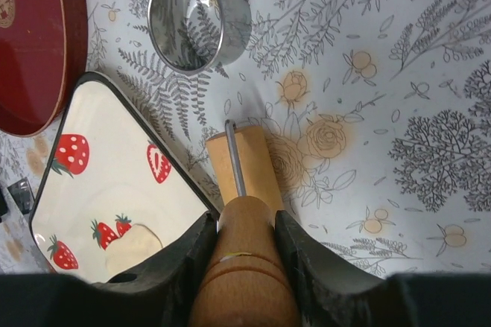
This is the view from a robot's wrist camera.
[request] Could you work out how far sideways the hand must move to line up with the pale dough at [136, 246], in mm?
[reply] Should be 127 mm to the left.
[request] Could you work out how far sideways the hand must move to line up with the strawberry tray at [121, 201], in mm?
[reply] Should be 139 mm to the left.
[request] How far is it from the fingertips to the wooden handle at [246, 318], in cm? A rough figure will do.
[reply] It measures 8 cm.
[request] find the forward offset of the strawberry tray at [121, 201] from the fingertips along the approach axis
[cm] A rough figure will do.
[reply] The strawberry tray at [121, 201]: 12 cm.
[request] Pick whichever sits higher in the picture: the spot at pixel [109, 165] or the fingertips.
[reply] The spot at pixel [109, 165] is higher in the picture.
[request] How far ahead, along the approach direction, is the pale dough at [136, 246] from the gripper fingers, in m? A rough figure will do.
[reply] The pale dough at [136, 246]: 0.09 m.
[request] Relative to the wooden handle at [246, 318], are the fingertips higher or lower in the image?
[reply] The fingertips are higher in the image.
